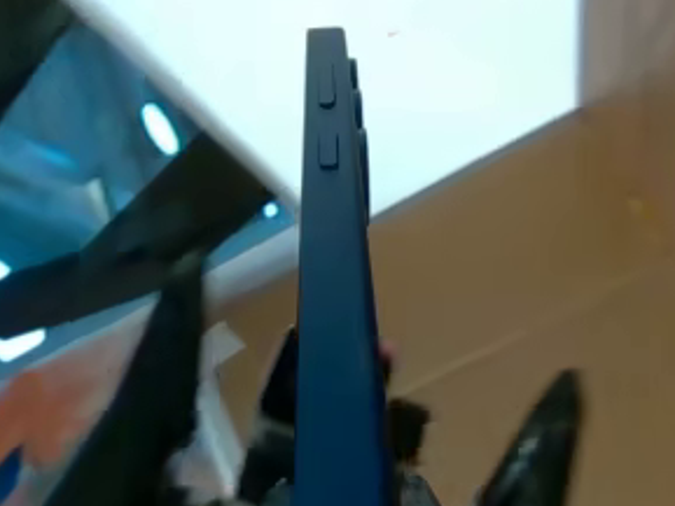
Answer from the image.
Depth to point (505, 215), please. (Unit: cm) 95.6 cm
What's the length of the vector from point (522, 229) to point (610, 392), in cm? 22.1 cm
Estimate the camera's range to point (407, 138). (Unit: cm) 85.5 cm
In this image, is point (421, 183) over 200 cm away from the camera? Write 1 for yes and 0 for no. 0
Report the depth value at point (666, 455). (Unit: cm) 83.5 cm
